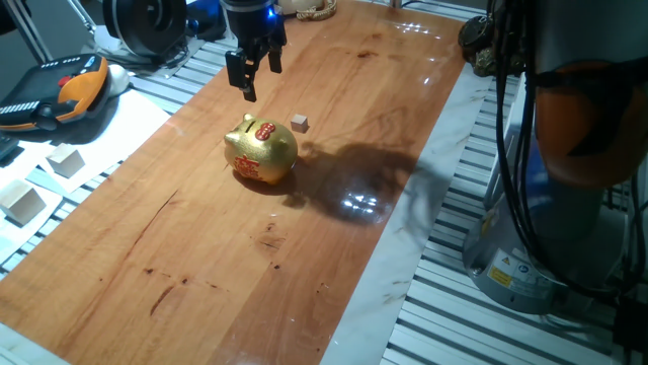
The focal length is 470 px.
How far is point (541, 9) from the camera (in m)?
0.47
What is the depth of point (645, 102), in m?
0.46
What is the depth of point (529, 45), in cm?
51.2
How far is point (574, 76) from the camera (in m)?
0.47
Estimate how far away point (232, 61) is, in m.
0.73
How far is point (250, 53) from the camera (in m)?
0.75
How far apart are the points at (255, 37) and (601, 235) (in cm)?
58.7
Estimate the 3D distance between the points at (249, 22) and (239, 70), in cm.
7.4
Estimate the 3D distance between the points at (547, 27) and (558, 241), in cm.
31.6
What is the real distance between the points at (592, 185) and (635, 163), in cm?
4.4
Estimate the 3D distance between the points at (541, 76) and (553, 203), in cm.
23.1
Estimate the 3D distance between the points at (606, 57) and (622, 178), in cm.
13.0
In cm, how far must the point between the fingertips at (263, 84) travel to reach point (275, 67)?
4.4
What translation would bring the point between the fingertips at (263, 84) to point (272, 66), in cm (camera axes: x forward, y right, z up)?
1.8, 1.4, 3.7
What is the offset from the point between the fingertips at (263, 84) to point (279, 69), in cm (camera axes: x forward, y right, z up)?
1.5, 2.8, 3.1
